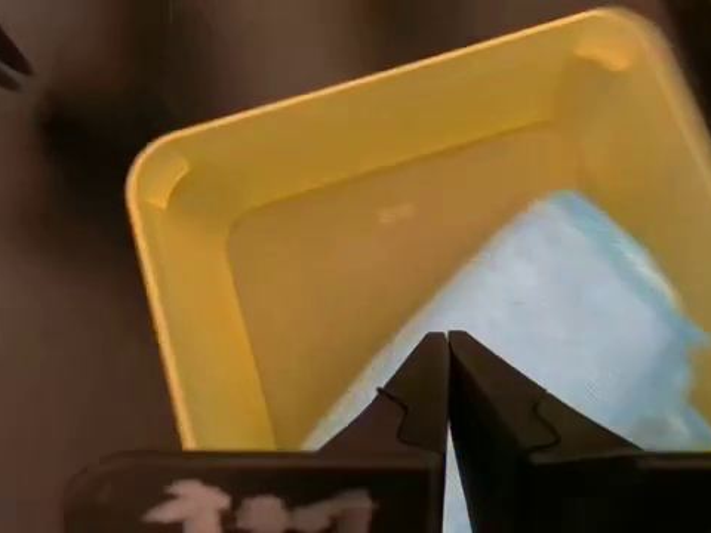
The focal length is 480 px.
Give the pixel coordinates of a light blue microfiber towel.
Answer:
[572, 326]

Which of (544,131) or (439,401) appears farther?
(544,131)

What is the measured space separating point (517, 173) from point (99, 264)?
0.201m

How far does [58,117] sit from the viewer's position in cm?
25.1

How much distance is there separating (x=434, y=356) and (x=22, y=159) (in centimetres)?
24.9

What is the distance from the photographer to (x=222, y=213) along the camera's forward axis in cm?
22.4

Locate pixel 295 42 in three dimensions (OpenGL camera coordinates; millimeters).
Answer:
(-30, 114, -248)

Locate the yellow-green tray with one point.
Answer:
(187, 296)

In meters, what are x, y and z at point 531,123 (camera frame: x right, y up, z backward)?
(0.085, 0.069, -0.226)

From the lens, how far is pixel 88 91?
0.252 metres

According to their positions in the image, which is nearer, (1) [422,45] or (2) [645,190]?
(2) [645,190]

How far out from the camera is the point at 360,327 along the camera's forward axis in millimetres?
217

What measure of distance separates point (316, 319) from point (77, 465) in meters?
0.120

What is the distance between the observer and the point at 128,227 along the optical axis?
23.7 centimetres

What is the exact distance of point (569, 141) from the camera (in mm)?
222

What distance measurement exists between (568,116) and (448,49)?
0.069 metres

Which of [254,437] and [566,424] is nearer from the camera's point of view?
[566,424]

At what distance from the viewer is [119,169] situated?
9.56 inches

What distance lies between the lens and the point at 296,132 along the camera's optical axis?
0.186 m
